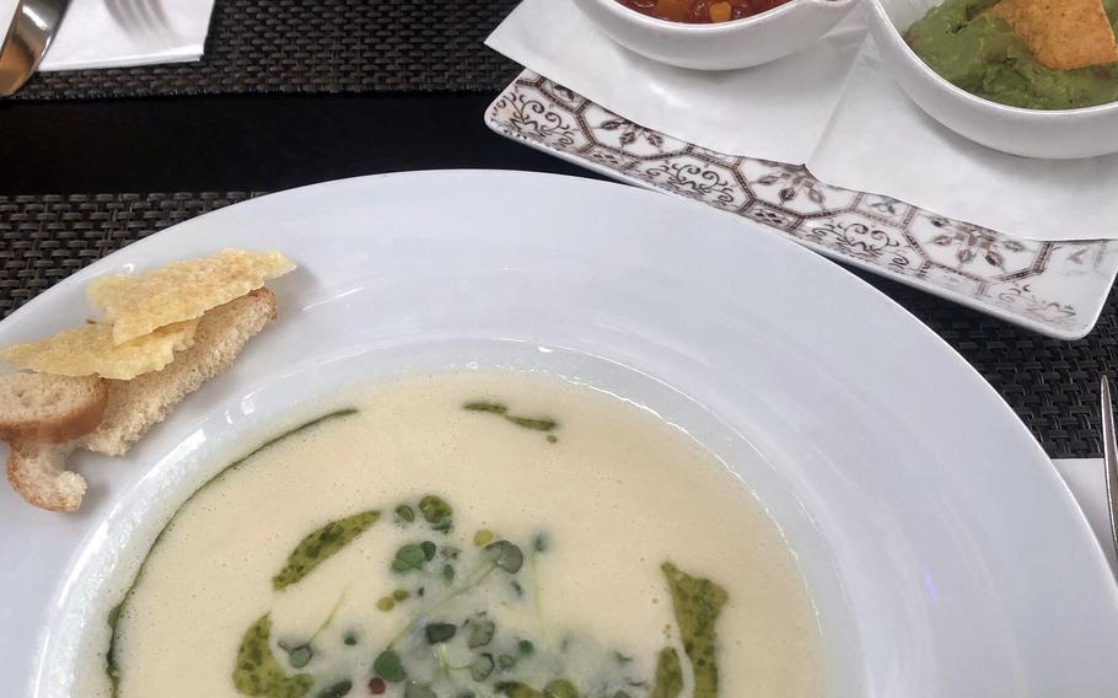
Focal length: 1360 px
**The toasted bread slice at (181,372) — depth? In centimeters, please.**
It's 34.3 centimeters away.

